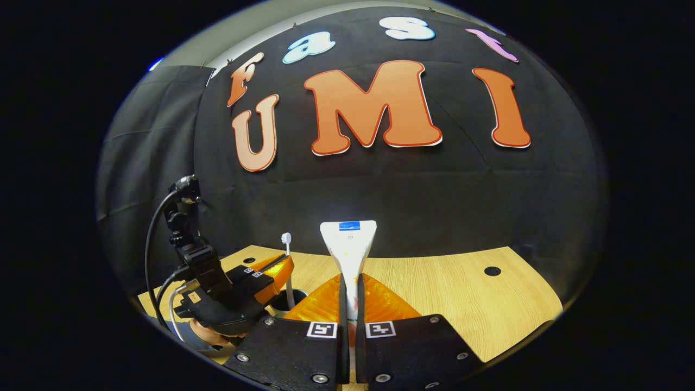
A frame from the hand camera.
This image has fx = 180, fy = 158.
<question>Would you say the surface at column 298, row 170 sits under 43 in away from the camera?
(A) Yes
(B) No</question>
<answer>A</answer>
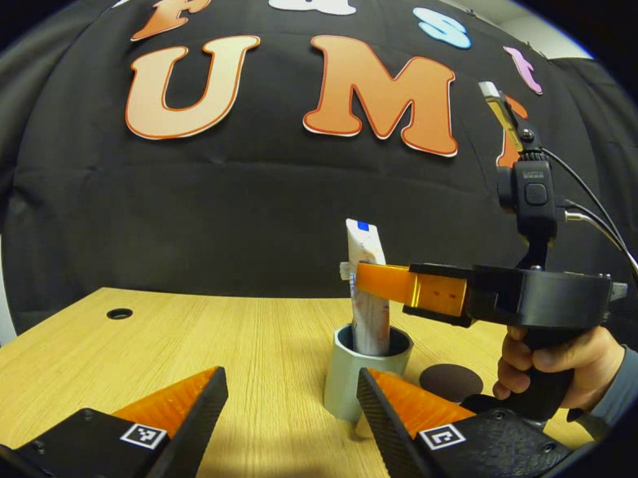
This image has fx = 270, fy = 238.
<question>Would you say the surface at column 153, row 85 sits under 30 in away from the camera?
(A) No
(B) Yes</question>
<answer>B</answer>
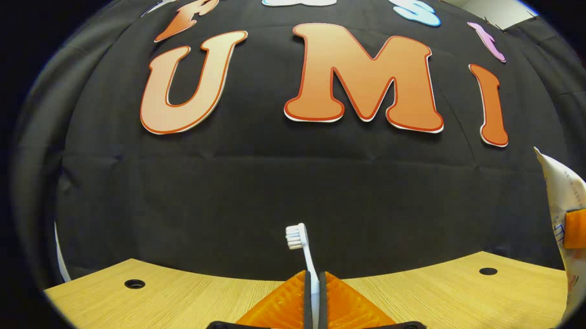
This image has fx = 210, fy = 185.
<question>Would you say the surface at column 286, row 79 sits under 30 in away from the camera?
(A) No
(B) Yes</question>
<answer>B</answer>
